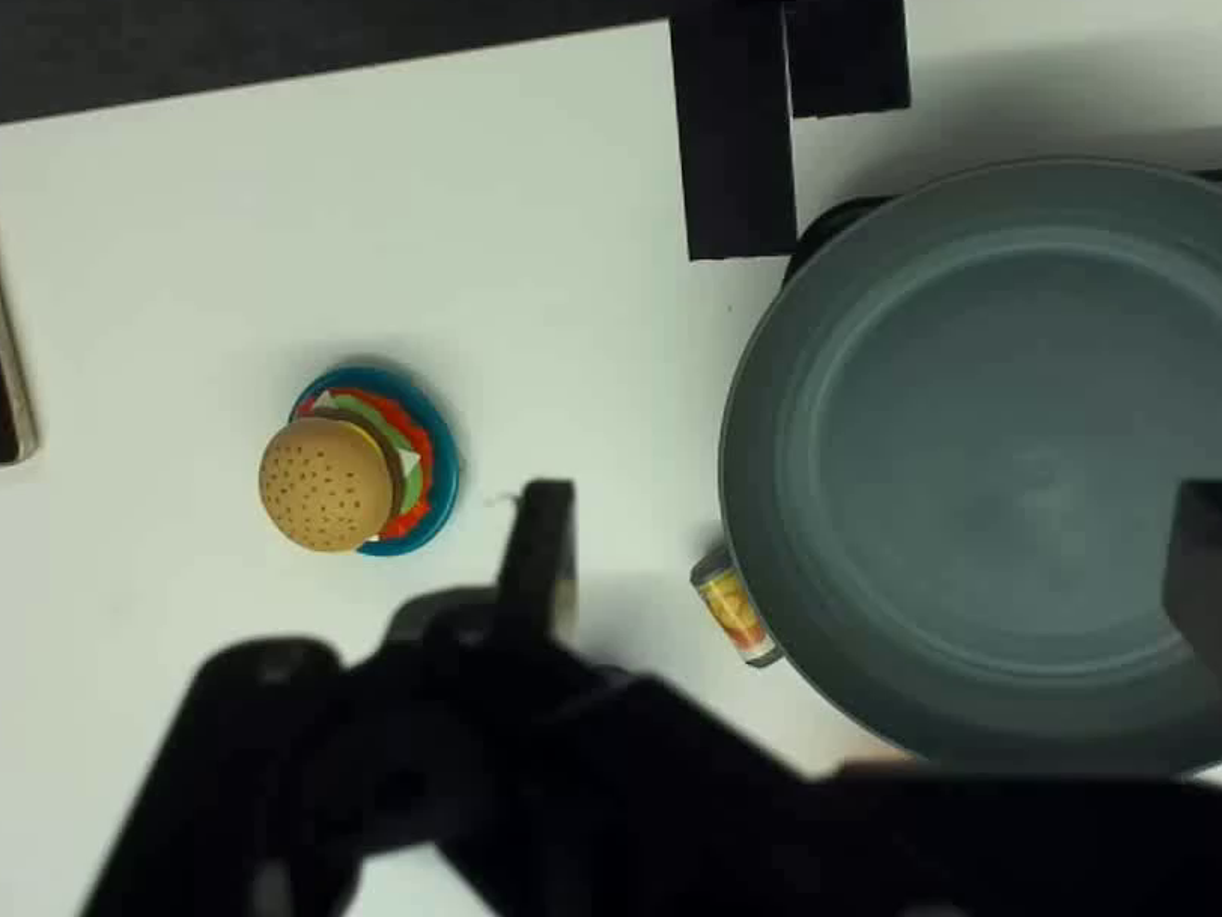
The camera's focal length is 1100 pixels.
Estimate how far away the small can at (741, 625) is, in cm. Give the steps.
Actual size ≈ 5.7 cm
Edge pixels: (705, 557), (763, 666)
Size in the image = √((763 - 705)² + (666 - 557)²) = 123 px
Depth = focal length · actual size / size in the image = 1100 · 5.7 / 123 = 51.0 cm
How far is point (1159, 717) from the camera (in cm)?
44.7
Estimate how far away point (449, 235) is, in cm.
53.7
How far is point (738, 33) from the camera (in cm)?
48.1
